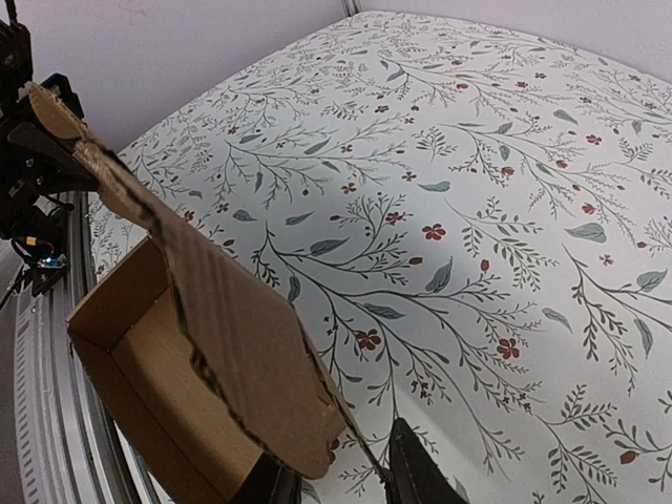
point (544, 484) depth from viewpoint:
13.9 centimeters
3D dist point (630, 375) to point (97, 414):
39.9 centimeters
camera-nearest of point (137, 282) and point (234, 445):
point (234, 445)
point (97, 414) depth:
24.0 centimeters
